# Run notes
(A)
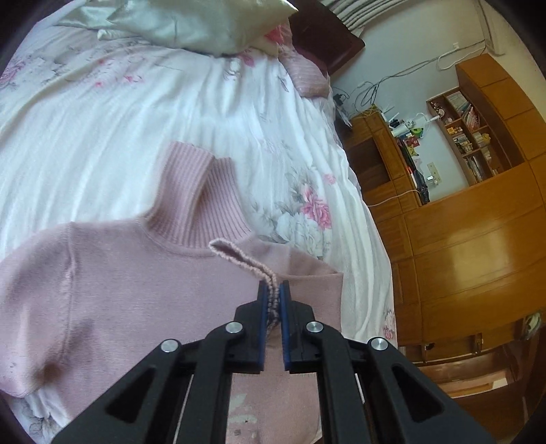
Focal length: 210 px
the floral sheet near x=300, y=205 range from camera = 45.5 centimetres.
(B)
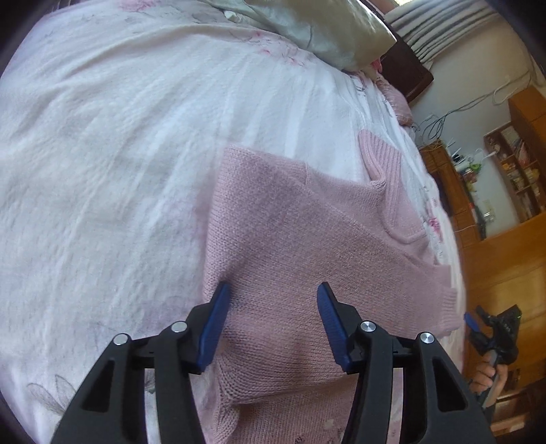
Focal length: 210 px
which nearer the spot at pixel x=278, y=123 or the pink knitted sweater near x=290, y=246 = The pink knitted sweater near x=290, y=246.
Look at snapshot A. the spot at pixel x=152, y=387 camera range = 4.2 centimetres.
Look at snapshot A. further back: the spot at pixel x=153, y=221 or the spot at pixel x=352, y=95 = The spot at pixel x=352, y=95.
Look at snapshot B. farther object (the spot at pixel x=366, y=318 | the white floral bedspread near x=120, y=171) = The spot at pixel x=366, y=318.
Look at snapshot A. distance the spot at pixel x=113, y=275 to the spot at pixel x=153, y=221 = 8.2 centimetres.
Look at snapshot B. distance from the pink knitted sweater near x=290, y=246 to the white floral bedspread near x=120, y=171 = 11.8 centimetres.
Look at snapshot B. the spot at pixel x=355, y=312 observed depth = 8.6 centimetres.
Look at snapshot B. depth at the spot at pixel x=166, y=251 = 10.4 centimetres.
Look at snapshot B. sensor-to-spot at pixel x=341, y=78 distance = 42.5 centimetres.
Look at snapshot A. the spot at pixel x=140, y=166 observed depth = 24.3 centimetres.
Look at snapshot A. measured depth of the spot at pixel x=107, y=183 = 20.7 centimetres.
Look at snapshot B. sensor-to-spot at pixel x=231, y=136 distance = 15.4 centimetres.
